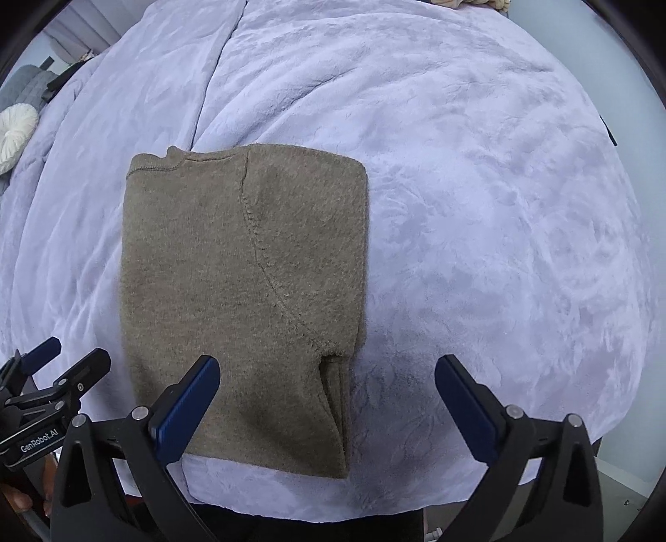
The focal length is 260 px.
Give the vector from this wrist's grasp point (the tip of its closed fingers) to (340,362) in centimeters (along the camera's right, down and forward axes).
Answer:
(0.8, 1.5, 3.8)

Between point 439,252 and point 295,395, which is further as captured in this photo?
point 439,252

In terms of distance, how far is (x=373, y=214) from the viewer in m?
0.202

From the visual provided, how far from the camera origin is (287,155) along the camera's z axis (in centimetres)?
19.8

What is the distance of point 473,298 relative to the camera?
0.183m

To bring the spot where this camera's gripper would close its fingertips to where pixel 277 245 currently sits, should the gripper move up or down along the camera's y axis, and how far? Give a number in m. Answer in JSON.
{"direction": "up", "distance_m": 0.064}

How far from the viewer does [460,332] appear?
180 millimetres

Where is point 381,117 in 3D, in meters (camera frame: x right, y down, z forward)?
(0.054, -0.165, 0.210)

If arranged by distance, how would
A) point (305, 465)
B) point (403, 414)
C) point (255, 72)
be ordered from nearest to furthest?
1. point (305, 465)
2. point (403, 414)
3. point (255, 72)

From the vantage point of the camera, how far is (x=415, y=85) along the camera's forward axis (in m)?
0.208

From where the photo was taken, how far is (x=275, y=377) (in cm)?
16.1

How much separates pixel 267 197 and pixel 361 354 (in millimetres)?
138

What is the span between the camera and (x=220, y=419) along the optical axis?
0.516 ft

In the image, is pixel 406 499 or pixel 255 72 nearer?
pixel 406 499

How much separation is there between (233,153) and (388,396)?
246 millimetres

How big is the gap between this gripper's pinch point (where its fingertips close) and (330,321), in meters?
0.041

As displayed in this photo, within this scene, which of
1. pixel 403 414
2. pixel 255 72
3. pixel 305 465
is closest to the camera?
pixel 305 465

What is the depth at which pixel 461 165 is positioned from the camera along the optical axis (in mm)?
198

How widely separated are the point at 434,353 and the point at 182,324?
19.1cm

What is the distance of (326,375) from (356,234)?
99 mm

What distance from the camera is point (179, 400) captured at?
0.071m

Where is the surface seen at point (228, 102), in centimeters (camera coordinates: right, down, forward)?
(-11.7, -21.7, 23.1)

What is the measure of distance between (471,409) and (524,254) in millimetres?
189

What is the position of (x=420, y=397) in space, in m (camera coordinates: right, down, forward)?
(0.072, 0.086, 0.175)

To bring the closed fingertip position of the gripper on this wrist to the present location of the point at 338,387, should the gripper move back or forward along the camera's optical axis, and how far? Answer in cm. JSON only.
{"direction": "forward", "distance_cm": 3.6}

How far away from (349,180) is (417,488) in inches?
10.24

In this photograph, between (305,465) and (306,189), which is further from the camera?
(306,189)
